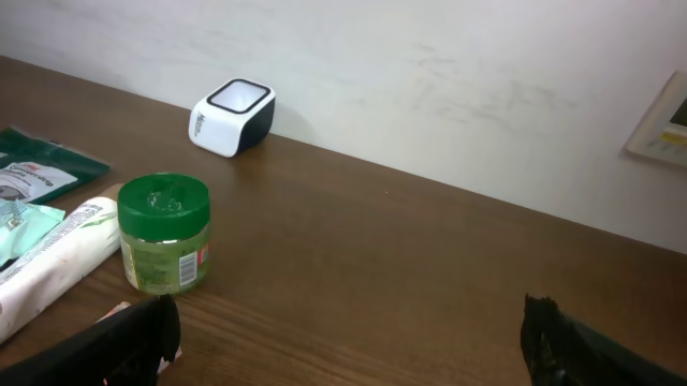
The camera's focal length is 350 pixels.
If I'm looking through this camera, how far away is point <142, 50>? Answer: 62.5 cm.
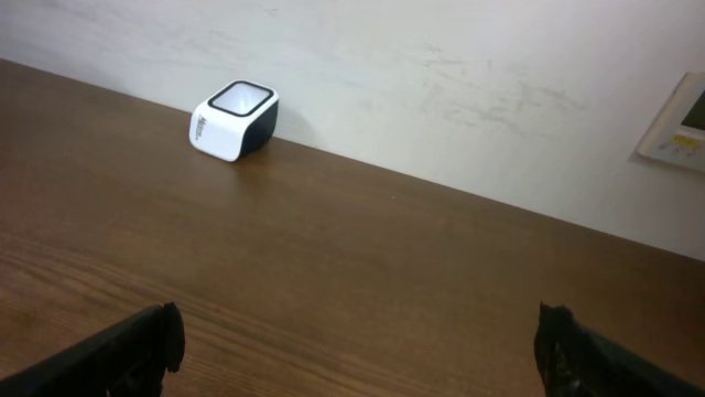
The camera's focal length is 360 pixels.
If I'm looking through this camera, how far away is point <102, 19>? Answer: 60.9 cm.
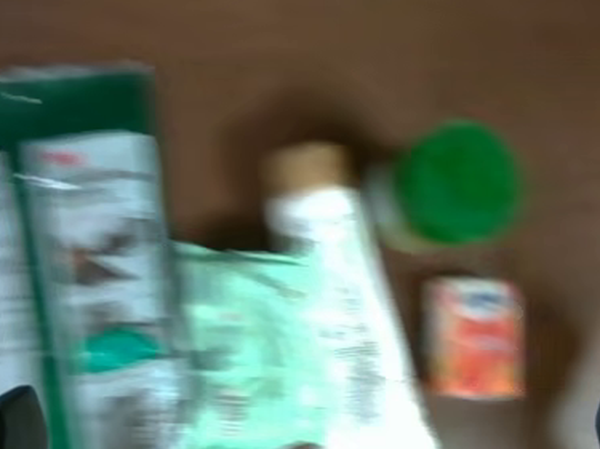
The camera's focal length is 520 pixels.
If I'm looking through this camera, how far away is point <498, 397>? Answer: 35.6 cm.
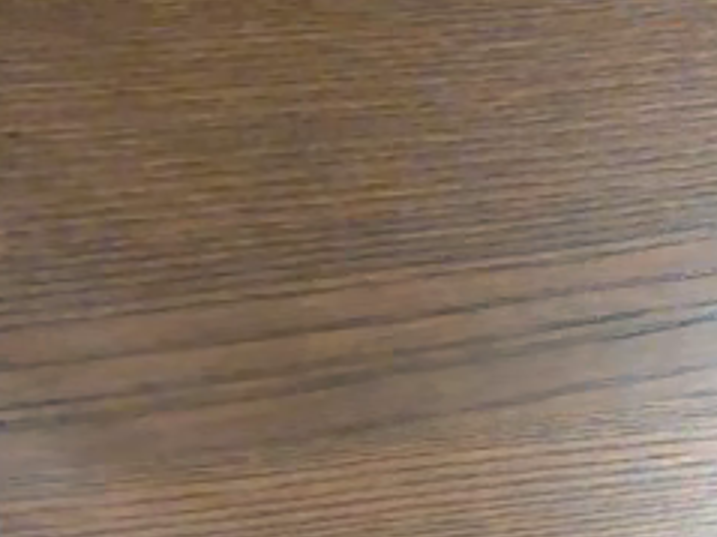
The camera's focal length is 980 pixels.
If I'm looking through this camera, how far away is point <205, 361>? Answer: 18.9 cm.
